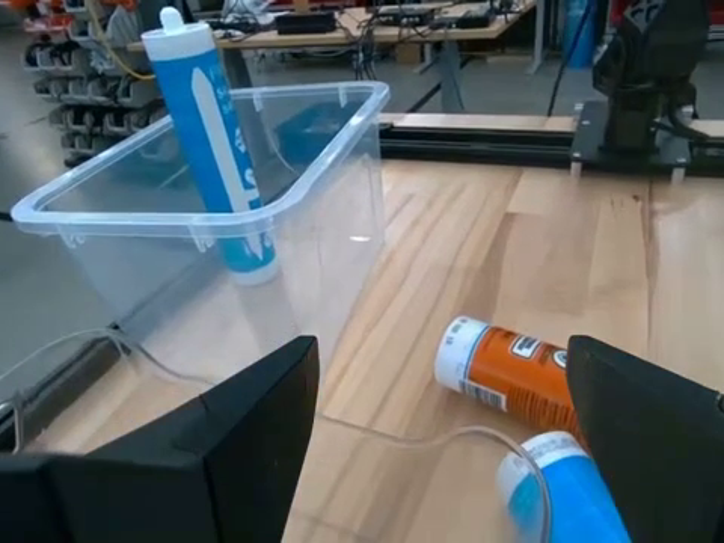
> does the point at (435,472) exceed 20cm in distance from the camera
Yes
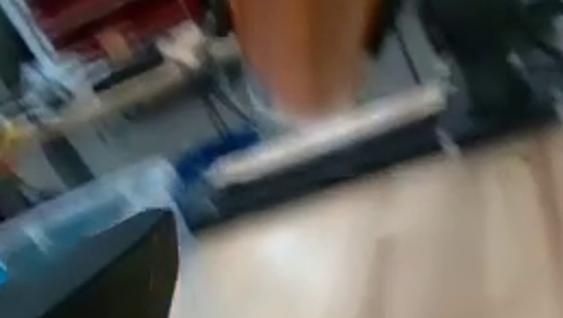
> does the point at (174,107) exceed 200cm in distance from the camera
Yes
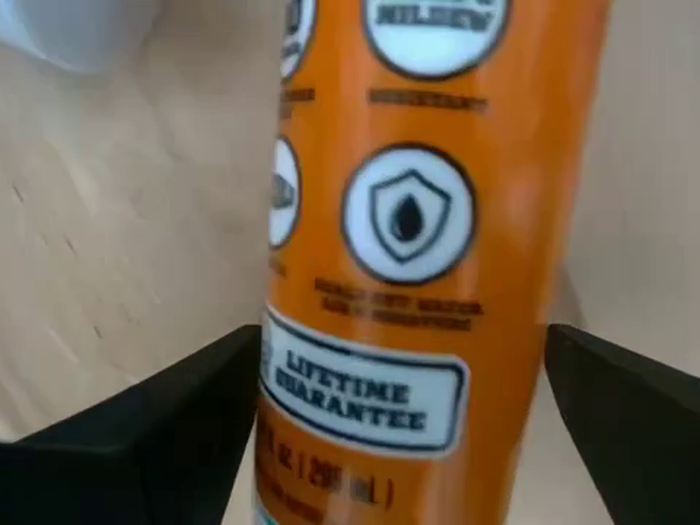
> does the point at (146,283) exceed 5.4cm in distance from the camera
Yes
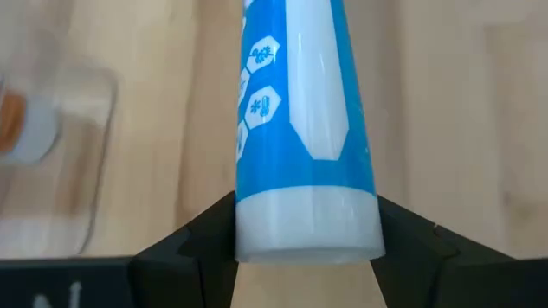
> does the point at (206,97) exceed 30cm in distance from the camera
No
